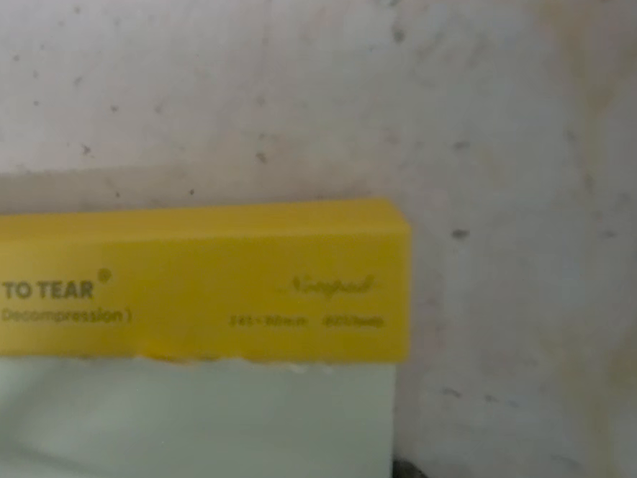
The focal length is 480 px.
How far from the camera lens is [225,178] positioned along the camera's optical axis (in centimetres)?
8.5

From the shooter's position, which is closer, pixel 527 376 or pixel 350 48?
pixel 350 48

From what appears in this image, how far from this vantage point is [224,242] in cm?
7.2

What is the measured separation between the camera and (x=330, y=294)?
0.076 metres

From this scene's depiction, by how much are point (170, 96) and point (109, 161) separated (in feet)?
0.053

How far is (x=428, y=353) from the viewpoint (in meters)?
0.098

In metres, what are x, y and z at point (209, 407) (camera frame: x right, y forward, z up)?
(-0.020, 0.087, -0.028)

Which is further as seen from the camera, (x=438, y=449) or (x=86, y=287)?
(x=438, y=449)

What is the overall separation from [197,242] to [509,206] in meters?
0.050

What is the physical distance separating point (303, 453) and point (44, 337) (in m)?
0.050

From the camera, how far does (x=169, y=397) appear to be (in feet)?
0.281

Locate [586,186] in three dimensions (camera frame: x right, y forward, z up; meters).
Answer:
(0.038, 0.090, 0.008)

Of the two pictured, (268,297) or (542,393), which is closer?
(268,297)

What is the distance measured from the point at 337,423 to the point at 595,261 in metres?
0.047

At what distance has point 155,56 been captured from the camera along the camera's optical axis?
7.7cm

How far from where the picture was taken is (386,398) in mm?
89

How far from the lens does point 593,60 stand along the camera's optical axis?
84mm

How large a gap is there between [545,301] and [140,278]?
67 millimetres

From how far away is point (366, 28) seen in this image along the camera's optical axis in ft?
0.260

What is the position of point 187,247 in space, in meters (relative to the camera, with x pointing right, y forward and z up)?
(-0.020, 0.071, -0.001)
